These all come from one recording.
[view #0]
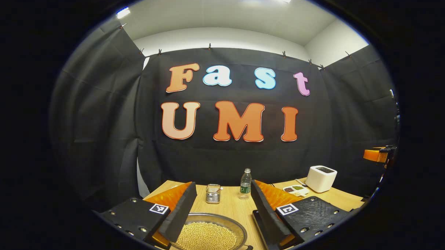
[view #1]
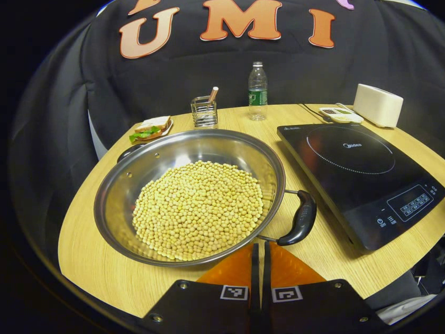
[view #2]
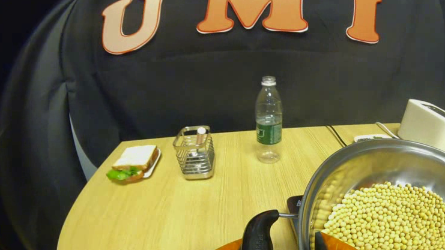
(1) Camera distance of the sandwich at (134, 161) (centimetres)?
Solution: 46.0 cm
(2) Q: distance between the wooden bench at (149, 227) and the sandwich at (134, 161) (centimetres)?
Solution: 20.2 cm
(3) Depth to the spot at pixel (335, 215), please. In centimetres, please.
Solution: 16.5 cm
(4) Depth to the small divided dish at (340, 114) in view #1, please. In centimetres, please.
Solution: 50.1 cm
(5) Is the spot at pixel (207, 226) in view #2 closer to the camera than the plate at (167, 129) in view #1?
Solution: Yes
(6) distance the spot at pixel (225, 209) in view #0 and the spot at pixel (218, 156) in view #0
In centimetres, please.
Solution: 45.5 cm
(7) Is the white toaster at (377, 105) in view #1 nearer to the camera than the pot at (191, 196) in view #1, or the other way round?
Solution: The pot
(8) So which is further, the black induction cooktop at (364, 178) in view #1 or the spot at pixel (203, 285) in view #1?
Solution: The black induction cooktop at (364, 178) in view #1
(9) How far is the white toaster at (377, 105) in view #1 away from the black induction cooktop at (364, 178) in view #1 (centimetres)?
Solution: 48.3 cm
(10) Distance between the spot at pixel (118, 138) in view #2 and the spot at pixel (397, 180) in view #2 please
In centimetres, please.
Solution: 103.1 cm
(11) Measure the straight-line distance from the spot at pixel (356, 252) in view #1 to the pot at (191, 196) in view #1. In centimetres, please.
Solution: 26.4 cm
